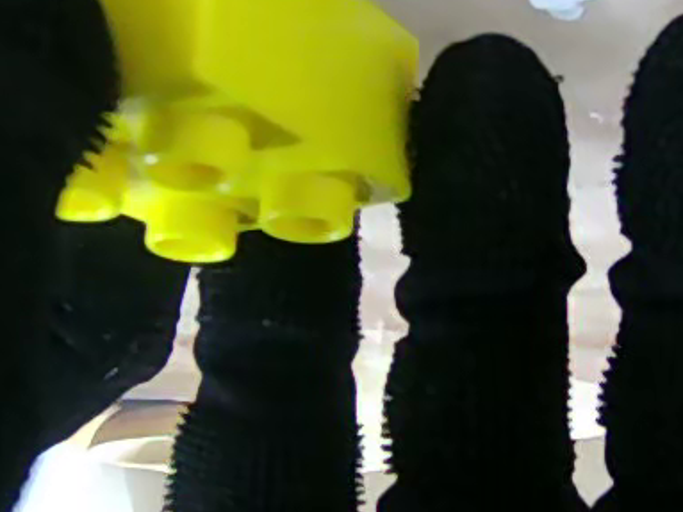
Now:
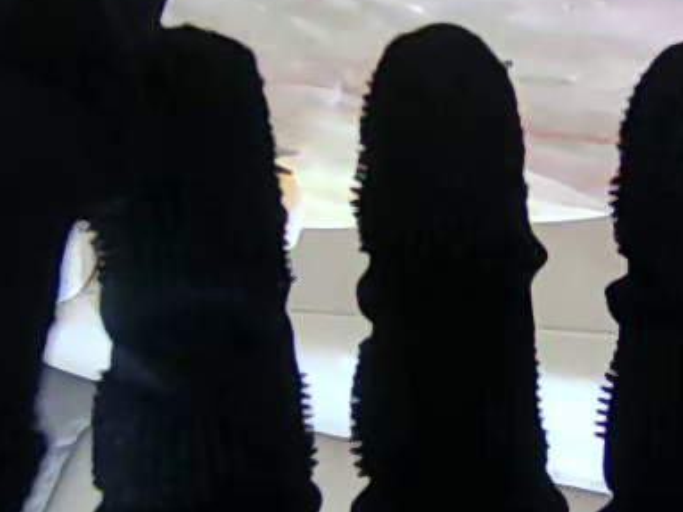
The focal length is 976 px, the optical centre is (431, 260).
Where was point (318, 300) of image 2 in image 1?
out of view
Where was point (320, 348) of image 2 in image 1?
out of view
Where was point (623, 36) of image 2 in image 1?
out of view
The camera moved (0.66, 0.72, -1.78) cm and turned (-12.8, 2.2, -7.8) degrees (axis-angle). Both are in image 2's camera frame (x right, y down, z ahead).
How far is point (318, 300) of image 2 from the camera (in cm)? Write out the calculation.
Same point in image 1: out of view, so can't triangulate
Depth by eye ≈ 59.0 cm
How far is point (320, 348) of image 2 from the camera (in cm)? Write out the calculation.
Same point in image 1: out of view, so can't triangulate
Depth by eye ≈ 56.8 cm
